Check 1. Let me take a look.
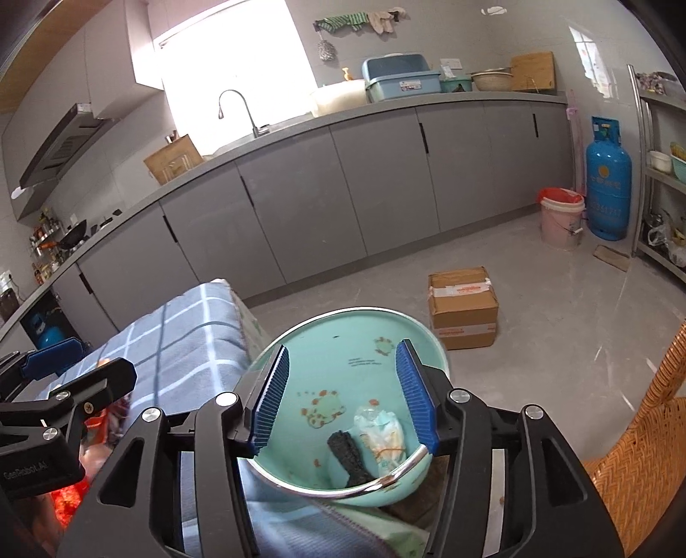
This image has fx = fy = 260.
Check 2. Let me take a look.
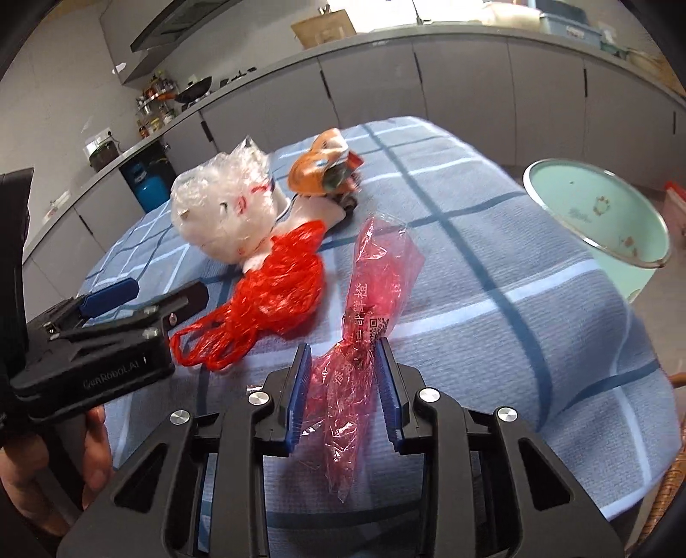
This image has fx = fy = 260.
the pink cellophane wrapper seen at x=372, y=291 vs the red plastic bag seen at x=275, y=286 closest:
The pink cellophane wrapper.
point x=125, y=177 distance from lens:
1275 millimeters.
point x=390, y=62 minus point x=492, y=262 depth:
657 millimeters.
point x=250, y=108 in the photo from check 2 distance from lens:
1139 millimeters.
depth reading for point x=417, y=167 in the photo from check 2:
296 millimeters.
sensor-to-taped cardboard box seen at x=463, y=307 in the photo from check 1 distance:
703 millimeters.
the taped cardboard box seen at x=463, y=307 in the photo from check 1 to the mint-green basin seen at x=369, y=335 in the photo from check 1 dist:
495 millimeters.
